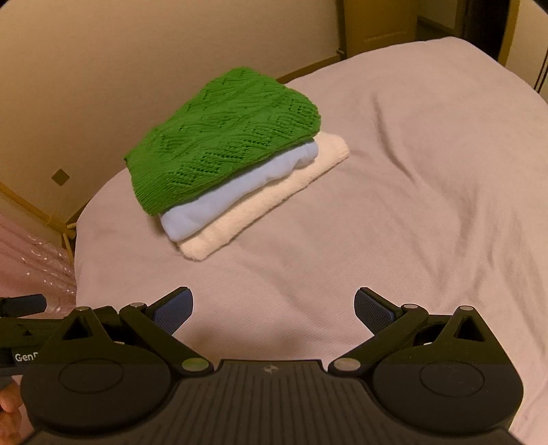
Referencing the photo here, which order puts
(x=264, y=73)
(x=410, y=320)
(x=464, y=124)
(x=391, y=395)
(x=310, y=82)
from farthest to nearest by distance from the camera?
(x=264, y=73)
(x=310, y=82)
(x=464, y=124)
(x=410, y=320)
(x=391, y=395)

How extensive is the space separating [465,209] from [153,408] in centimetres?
42.7

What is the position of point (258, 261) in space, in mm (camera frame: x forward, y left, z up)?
(372, 19, -45)

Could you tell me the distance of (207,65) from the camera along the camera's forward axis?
43.26 inches

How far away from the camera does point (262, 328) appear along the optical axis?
12.76 inches

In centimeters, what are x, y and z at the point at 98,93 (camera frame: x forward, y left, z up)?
(88.2, 82.7, 65.5)

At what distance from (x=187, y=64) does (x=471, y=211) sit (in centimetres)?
131.5

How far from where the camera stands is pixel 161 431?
3.3cm

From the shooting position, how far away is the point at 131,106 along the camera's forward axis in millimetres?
1049

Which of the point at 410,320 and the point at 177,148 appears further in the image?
the point at 177,148

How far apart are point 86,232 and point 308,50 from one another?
1.532m

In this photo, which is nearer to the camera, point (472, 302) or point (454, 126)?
point (472, 302)

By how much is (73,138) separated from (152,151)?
1100mm

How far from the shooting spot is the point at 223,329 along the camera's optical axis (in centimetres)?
32.9

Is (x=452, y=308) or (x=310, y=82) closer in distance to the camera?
(x=452, y=308)

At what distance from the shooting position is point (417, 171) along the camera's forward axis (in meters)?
0.355

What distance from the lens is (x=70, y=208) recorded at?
121.9 centimetres

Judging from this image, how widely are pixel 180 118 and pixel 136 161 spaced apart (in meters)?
0.097

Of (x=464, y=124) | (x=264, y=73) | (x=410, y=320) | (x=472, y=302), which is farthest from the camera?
(x=264, y=73)

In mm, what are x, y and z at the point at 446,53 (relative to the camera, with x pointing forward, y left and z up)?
(506, -549, 554)

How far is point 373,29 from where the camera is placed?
116.1cm

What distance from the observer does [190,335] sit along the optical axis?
1.082 feet

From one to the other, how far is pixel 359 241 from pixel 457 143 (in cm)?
27.7
